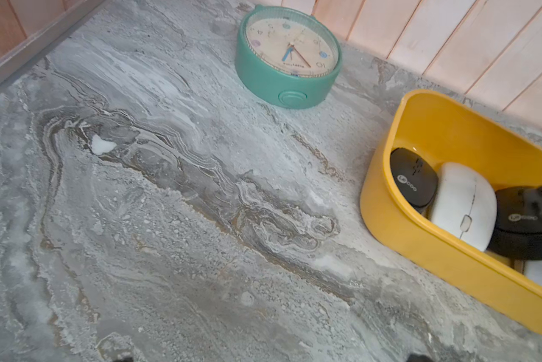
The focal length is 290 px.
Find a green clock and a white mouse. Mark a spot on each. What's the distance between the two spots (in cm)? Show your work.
Green clock: at (289, 52), depth ≈ 32.3 cm
White mouse: at (464, 205), depth ≈ 27.0 cm
Gap in the image plane ≈ 23.0 cm
Depth gap = 32.3 − 27.0 = 5.3 cm
Total distance = √(gap in the image plane² + depth gap²) = √(23.0² + 5.3²) = 23.6 cm
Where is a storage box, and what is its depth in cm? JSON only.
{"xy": [436, 128], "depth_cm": 31.1}
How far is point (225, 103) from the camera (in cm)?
30.7
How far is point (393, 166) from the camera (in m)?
0.274
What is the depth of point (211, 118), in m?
0.293
